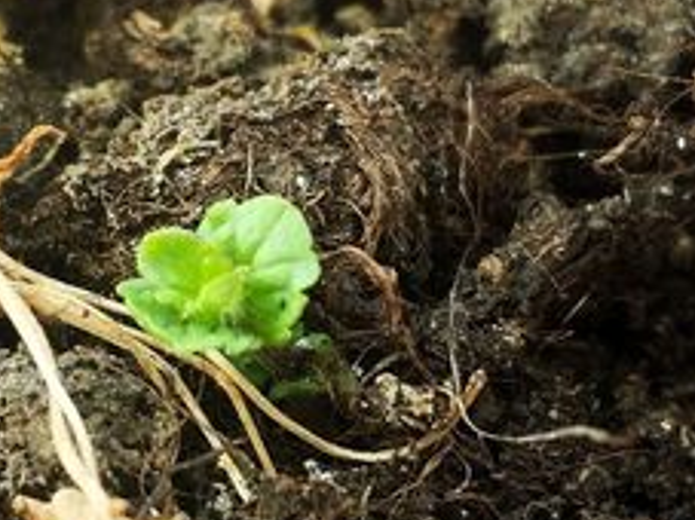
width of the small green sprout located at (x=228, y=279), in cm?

1.6 centimetres.

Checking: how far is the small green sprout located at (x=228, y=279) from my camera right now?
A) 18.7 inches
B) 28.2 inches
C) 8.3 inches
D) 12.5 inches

C) 8.3 inches

